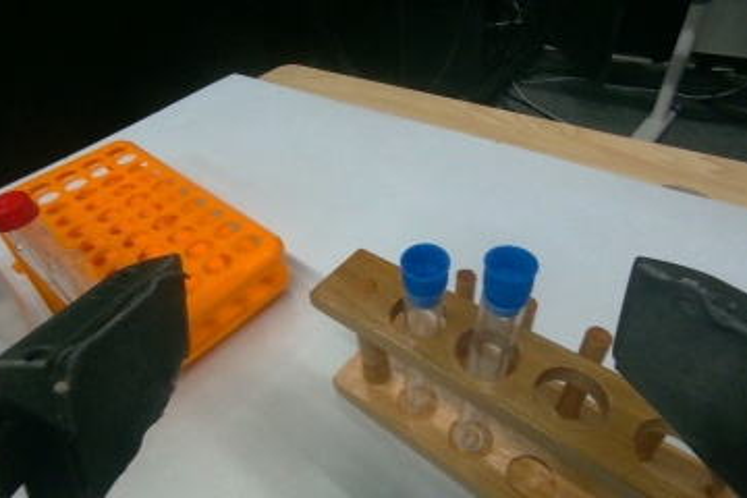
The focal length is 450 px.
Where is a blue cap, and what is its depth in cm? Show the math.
Position in the image: (424, 258)
Edges: (425, 243), (425, 306)
Size in the image = 306 - 243 = 63 px
True size ≈ 2.1 cm
Depth = focal length × true size / size in the image = 450 × 2.1 / 63 = 15.0 cm
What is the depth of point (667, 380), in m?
0.075
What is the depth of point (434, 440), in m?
0.211
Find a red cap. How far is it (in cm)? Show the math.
Position in the image: (11, 210)
Edges: (2, 194), (18, 227)
Size in the image = √((18 - 2)² + (227 - 194)²) = 37 px
True size ≈ 1.8 cm
Depth = focal length × true size / size in the image = 450 × 1.8 / 37 = 21.9 cm
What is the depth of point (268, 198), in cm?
40.0
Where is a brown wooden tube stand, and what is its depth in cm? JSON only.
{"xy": [579, 430], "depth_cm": 13.8}
